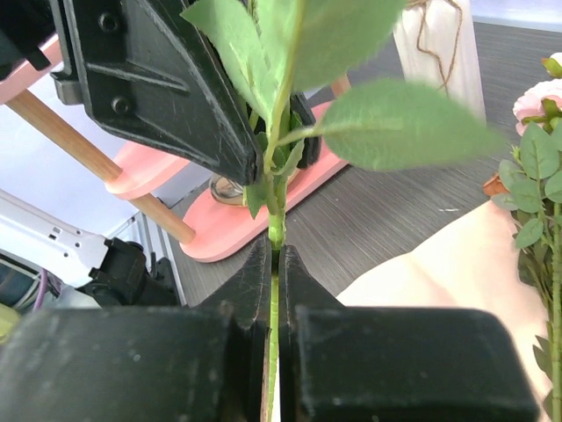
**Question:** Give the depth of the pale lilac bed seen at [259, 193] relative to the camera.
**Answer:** No pale lilac bed in view, so I can't say.

